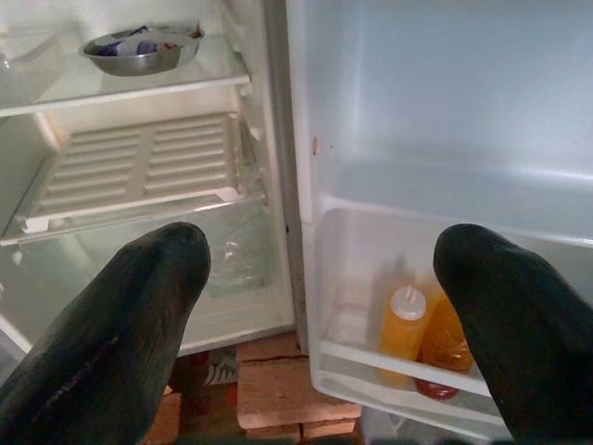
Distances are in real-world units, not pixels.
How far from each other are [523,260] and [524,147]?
25.5cm

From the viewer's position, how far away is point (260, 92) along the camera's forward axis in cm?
36.0

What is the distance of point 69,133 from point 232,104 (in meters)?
0.287

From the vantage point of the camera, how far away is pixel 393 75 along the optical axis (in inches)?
11.05

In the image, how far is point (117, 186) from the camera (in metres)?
0.534

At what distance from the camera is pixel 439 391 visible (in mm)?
436

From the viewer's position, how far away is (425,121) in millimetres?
297

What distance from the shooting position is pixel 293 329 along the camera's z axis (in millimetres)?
652

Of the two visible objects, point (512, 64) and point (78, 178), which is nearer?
point (512, 64)

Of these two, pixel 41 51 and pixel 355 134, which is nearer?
pixel 355 134

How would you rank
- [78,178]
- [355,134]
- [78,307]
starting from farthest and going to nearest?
[78,178]
[355,134]
[78,307]

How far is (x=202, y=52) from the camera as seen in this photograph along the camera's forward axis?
51.0 cm

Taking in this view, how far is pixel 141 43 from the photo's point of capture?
0.474 metres

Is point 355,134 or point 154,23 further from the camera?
point 154,23

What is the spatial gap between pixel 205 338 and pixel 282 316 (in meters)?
0.132

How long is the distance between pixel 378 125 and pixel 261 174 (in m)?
0.231

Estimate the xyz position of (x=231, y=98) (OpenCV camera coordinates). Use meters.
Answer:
(-0.116, -0.218, 0.663)

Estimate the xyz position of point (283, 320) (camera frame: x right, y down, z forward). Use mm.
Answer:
(-22, 167, 640)

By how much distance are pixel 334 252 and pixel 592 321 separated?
1.105 ft

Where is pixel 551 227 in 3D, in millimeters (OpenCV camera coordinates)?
(181, 4, 264)

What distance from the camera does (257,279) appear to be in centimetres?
67.2

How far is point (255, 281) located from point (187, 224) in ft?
1.927

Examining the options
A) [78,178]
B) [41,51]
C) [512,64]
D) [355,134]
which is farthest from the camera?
[78,178]
